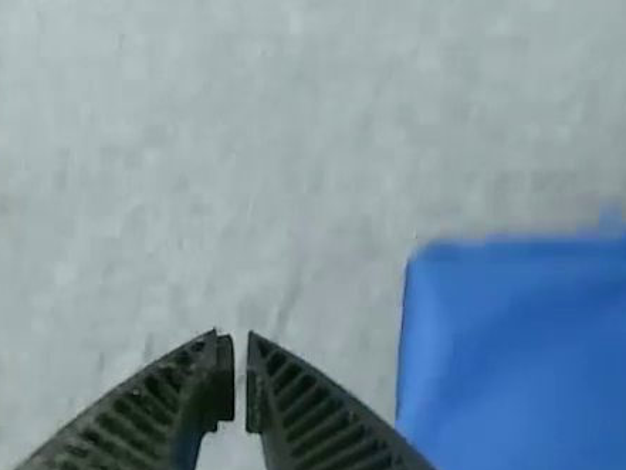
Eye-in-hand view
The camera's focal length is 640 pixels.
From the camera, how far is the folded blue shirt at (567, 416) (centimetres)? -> 28.7
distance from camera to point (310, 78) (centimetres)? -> 31.2
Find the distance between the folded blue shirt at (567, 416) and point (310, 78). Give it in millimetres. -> 192
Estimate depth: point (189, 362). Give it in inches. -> 4.8
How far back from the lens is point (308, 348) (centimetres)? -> 29.5
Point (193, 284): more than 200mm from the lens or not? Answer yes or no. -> Yes
